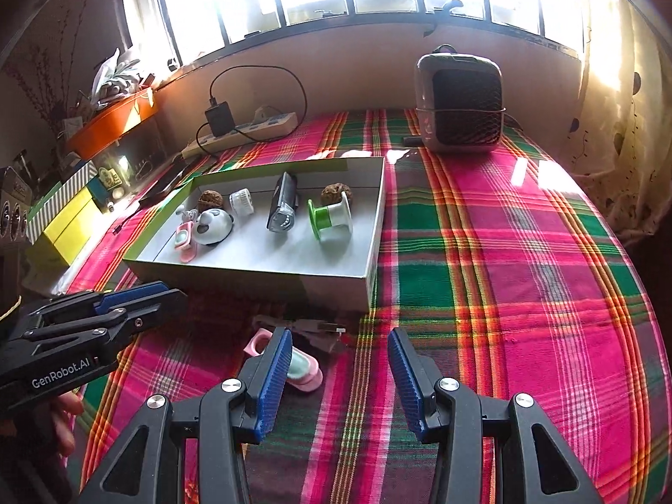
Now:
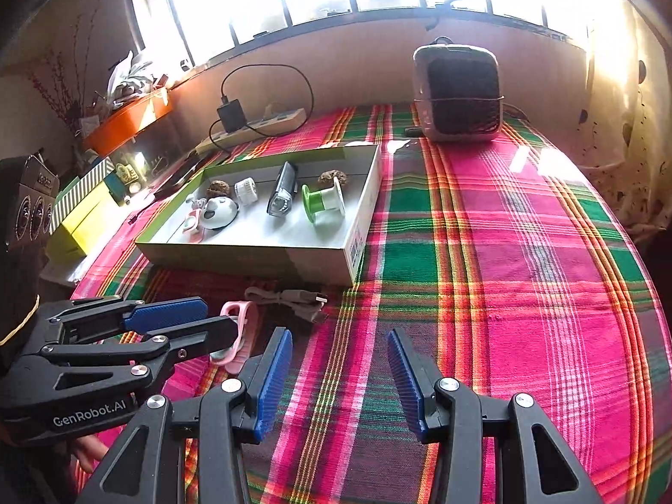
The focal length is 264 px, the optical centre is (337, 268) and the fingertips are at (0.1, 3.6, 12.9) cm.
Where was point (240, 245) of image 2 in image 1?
[241, 267]
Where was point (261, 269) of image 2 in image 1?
[265, 290]
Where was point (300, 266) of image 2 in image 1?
[309, 289]
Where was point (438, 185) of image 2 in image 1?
[444, 200]
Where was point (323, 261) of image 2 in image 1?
[335, 285]
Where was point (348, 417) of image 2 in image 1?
[377, 449]
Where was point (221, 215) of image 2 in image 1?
[215, 229]
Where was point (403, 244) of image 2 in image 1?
[416, 266]
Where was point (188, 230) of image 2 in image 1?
[181, 246]
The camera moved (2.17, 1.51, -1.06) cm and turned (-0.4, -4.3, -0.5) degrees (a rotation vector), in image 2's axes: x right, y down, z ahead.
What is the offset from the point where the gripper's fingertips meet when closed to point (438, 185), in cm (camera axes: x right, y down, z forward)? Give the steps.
Match in image 1: (444, 200)
Lens distortion: small
Corrected for the turn = (444, 200) rotated by (0.4, 4.3, 0.5) degrees = (469, 197)
Parallax in x = 469 − 438 = 31 px
Pixels from centre = 469 − 337 = 132 px
Depth = (focal length × move right − pixels from centre × move ahead) / parallax = (264 × 2.17 − 132 × (-1.06)) / 31 = (572.88 − (-139.92)) / 31 = 712.8 / 31 = 23.0 cm
Right of the camera ≈ 9.7 cm
Down from the camera ≈ -7.9 cm
From the fingertips = (right, down, depth) − fingertips = (9.7, -7.9, 23.0) − (0.1, 3.6, 12.9) = (9.6, -11.5, 10.1) cm
Would closing now pinch that exact spot? no
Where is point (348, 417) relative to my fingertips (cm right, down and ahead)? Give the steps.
Match in image 1: (377, 449)
Lens distortion: too large to triangulate
Estimated depth ≈ 11.9 cm
Right of the camera ≈ 0.6 cm
Down from the camera ≈ 7.6 cm
From the fingertips = (right, down, depth) − fingertips = (0.6, 7.6, 11.9) − (0.1, 3.6, 12.9) = (0.5, 4.0, -1.0) cm
Would closing now pinch that exact spot? no
